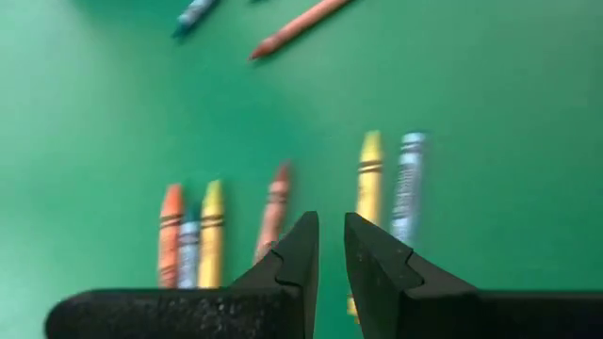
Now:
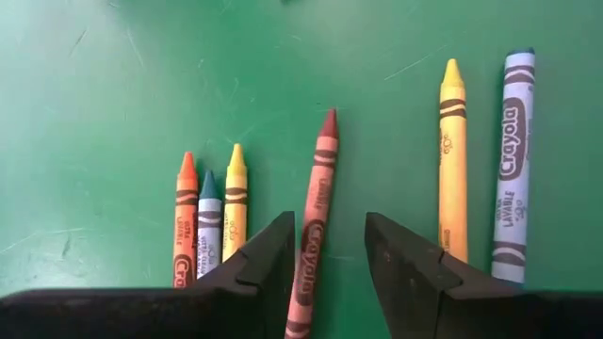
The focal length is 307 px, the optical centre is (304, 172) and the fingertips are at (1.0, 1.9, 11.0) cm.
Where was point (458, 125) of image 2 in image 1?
[377, 179]
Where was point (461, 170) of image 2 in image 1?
[375, 211]
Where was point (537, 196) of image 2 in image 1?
[422, 233]
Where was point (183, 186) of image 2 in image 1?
[171, 211]
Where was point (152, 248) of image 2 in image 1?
[139, 260]
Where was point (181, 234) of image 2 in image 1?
[167, 250]
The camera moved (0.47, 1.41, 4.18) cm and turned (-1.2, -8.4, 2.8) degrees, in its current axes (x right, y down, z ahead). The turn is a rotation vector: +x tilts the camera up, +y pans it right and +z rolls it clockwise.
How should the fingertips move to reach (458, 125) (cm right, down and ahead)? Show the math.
Same point in image 1: (377, 179)
Lens distortion: small
Without the rotation = (377, 179) rotated by (1.2, 8.4, -2.8) degrees = (427, 168)
Disparity in y = 168 - 125 = 43 px
Pixels from centre = 168 - 172 = -4 px
Depth = (focal length * move down - pixels from centre * move ahead) / disparity = (307 * 1.41 - (-4) * 4.18) / 43 = (432.87 - (-16.72)) / 43 = 449.59 / 43 = 10.5 cm
Right of the camera = (x - centre x) * depth / focal length = (458 - 304) * 10.5 / 307 = 5.3 cm
Down from the camera = (y - centre y) * depth / focal length = (125 - 172) * 10.5 / 307 = -1.6 cm
From the fingertips = (right, down, depth) - fingertips = (5.3, -1.6, 10.5) - (1.0, 1.9, 11.0) = (4.3, -3.5, -0.5) cm
Between the fingers? no
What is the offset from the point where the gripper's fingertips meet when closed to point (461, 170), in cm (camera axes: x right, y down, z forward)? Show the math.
Same point in image 1: (375, 211)
Lens distortion: small
Without the rotation = (375, 211) rotated by (1.2, 8.4, -2.8) degrees = (426, 201)
Disparity in x = 426 - 461 = -35 px
Pixels from centre = 426 - 304 = 122 px
Depth = (focal length * move right - pixels from centre * move ahead) / disparity = (307 * 0.47 - 122 * 4.18) / (-35) = (144.29 - 509.96) / (-35) = -365.67 / (-35) = 10.4 cm
Right of the camera = (x - centre x) * depth / focal length = (461 - 304) * 10.4 / 307 = 5.3 cm
Down from the camera = (y - centre y) * depth / focal length = (170 - 172) * 10.4 / 307 = -0.1 cm
From the fingertips = (right, down, depth) - fingertips = (5.3, -0.1, 10.4) - (1.0, 1.9, 11.0) = (4.3, -2.0, -0.6) cm
Between the fingers? no
